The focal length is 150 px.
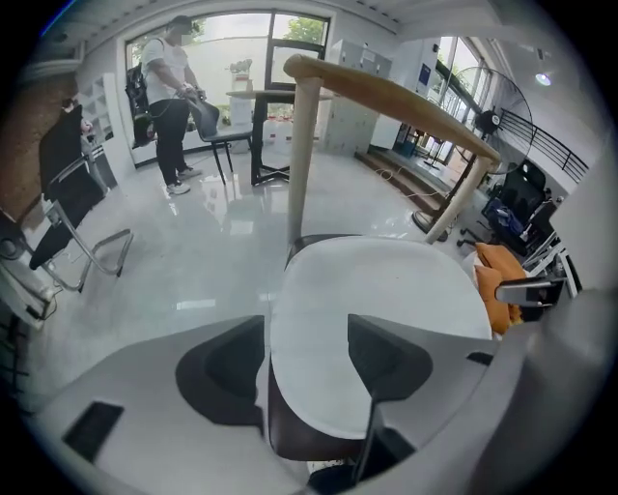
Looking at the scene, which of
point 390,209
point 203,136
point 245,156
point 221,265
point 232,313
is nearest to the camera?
point 232,313

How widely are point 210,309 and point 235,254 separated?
377 millimetres

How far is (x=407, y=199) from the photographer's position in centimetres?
182.9

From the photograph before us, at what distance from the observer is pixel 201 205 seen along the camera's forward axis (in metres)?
1.204

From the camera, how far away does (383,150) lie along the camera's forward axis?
2972 mm

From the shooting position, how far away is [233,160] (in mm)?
2032

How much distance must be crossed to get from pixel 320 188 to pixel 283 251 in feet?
3.293

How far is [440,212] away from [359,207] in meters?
0.933

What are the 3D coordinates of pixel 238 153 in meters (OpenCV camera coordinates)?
(-1.315, -1.663, 2.334)

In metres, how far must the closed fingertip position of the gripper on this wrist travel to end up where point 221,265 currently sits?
0.921

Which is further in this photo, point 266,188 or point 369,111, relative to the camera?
point 369,111

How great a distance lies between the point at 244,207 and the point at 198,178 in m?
1.091

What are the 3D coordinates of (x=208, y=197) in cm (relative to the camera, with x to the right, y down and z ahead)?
(-104.1, -46.0, 129.7)

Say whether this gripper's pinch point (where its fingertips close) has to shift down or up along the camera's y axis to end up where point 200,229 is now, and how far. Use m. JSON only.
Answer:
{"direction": "up", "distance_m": 0.155}

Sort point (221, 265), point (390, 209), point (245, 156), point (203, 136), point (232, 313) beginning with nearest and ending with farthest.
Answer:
point (232, 313), point (221, 265), point (203, 136), point (390, 209), point (245, 156)

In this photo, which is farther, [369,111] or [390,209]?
[369,111]

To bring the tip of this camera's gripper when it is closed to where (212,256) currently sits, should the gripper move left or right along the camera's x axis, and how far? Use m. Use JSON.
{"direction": "left", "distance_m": 0.647}

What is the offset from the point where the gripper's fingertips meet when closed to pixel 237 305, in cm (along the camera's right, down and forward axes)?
(-39.0, 28.1, 58.2)

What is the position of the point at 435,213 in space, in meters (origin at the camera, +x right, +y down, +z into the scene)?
(1.439, -0.337, 1.370)

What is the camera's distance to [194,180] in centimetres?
153.6

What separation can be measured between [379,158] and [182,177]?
356.7cm

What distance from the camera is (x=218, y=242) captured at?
95.0cm

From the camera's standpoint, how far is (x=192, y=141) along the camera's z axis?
87.38 inches

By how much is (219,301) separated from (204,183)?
1535 millimetres

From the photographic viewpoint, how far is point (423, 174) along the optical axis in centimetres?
222.8

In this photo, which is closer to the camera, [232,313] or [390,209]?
[232,313]

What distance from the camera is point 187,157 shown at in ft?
7.333
